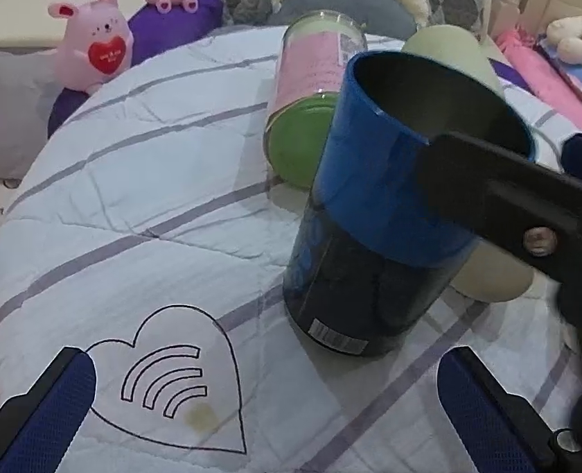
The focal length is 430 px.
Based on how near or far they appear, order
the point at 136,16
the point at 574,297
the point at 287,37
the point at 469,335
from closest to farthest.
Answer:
the point at 574,297 < the point at 469,335 < the point at 287,37 < the point at 136,16

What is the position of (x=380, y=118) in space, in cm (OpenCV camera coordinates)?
(2.3, -3.0, 10.4)

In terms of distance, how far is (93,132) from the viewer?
24.1 centimetres

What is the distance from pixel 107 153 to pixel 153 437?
0.532 ft

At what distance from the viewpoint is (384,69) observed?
137mm

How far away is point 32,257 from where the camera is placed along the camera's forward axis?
6.88 inches

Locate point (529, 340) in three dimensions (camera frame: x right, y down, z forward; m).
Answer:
(0.128, 0.055, 0.198)

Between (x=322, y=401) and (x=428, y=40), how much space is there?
26.8 centimetres

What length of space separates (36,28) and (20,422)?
1146 millimetres

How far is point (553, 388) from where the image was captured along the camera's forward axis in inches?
7.05

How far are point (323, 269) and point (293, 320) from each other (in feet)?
0.138

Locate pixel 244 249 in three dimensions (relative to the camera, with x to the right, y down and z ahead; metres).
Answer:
(-0.022, 0.006, 0.203)

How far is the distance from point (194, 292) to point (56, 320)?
0.062 m

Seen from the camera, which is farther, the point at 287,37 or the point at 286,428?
the point at 287,37

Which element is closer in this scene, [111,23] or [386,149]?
[386,149]

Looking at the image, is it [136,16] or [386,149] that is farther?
[136,16]

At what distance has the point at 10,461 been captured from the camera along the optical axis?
6.0cm

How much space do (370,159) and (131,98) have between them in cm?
22.1

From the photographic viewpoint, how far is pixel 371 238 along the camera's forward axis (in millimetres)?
128

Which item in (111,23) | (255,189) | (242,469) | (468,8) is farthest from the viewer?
(468,8)

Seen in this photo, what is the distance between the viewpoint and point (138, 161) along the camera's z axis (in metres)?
0.230

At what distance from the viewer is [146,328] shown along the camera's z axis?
16.5cm

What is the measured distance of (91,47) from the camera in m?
0.466
